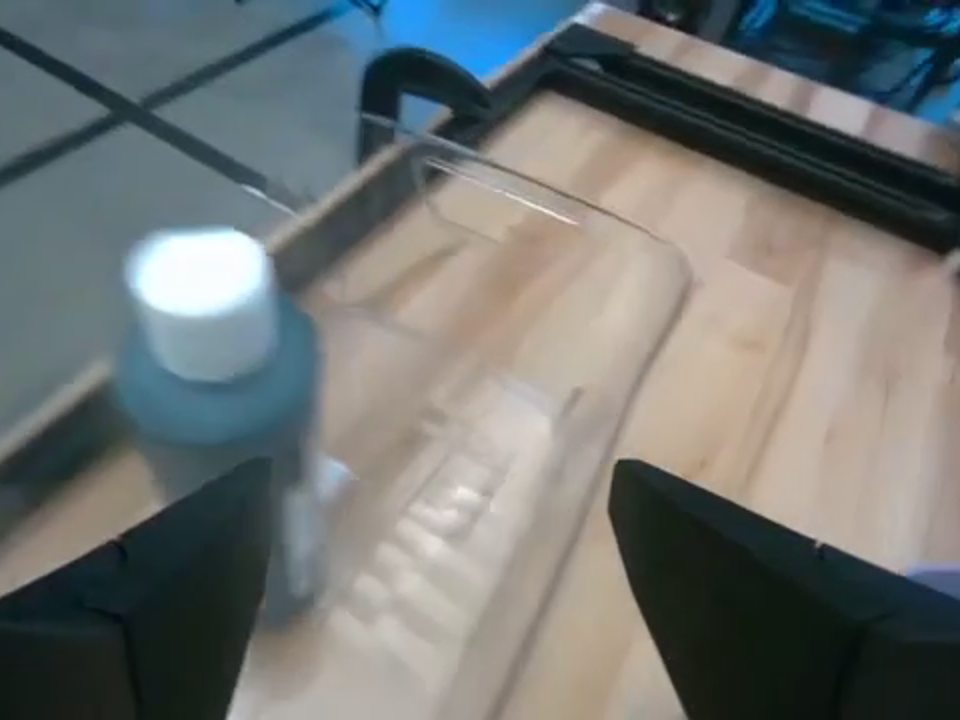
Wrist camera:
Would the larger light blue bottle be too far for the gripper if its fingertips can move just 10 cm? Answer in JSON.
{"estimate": false}

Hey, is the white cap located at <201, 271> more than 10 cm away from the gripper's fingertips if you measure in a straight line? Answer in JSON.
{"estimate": false}

